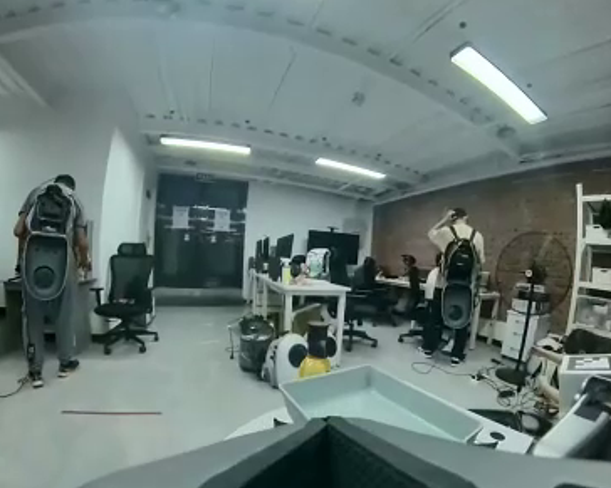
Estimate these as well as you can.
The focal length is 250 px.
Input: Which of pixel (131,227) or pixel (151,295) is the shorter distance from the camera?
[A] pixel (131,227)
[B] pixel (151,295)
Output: [B] pixel (151,295)
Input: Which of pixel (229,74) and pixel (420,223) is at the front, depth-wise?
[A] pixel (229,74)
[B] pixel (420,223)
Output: [A] pixel (229,74)
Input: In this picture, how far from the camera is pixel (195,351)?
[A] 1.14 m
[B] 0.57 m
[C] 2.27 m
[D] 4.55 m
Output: [C] 2.27 m
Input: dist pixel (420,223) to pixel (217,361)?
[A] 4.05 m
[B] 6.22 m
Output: [A] 4.05 m
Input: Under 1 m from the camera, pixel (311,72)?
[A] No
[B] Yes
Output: [A] No
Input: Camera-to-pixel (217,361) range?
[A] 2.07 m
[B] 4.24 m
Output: [A] 2.07 m
